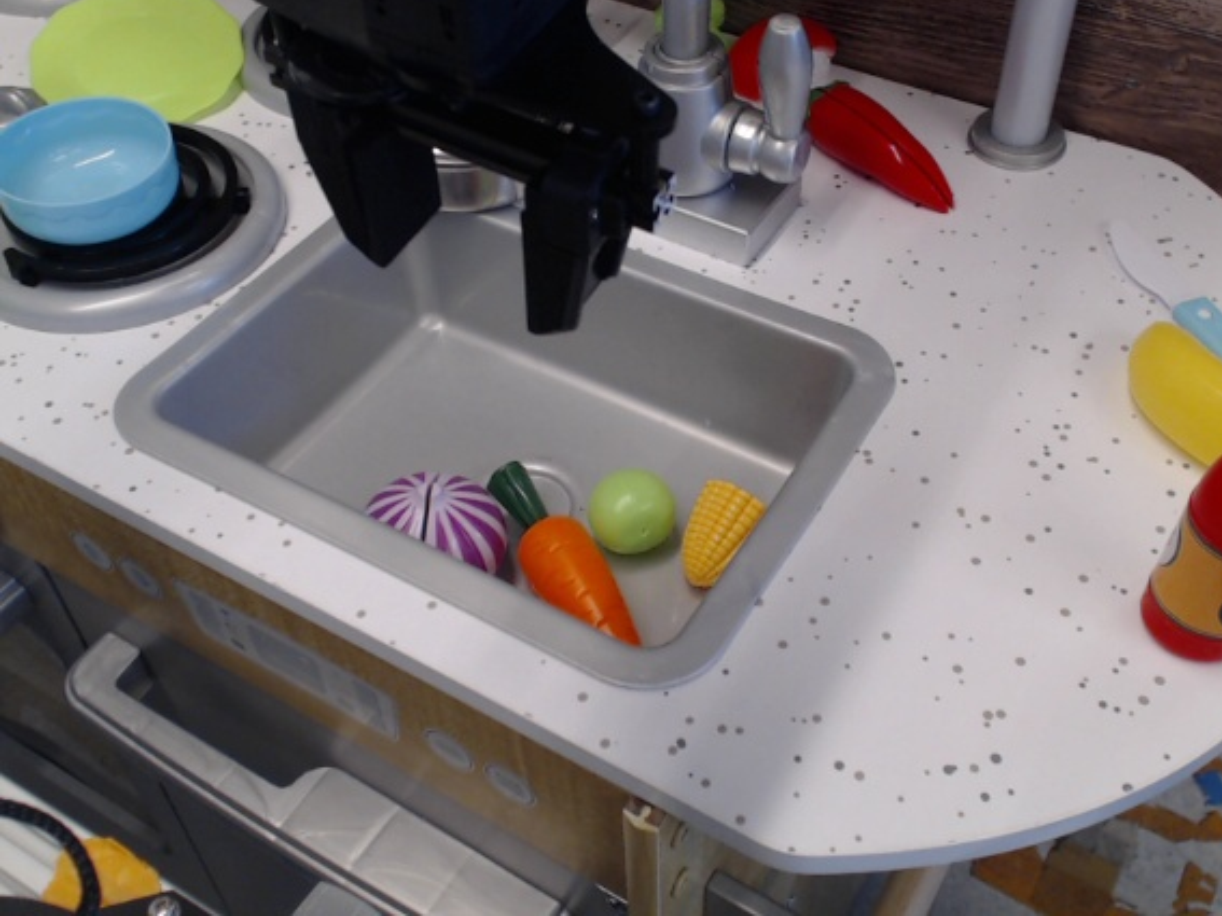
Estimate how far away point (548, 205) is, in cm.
27.0
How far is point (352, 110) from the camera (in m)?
0.291
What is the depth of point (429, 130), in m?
0.287
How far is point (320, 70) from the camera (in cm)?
28.6
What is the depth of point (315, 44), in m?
0.286
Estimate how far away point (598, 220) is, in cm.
27.8
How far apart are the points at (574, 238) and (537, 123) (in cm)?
2.8
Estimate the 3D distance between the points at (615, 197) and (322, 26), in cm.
7.1
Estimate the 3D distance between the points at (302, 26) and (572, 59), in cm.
6.9
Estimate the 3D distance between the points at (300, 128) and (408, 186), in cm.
3.6
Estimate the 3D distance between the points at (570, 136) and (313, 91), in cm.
6.0
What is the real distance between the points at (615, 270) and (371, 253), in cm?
6.1
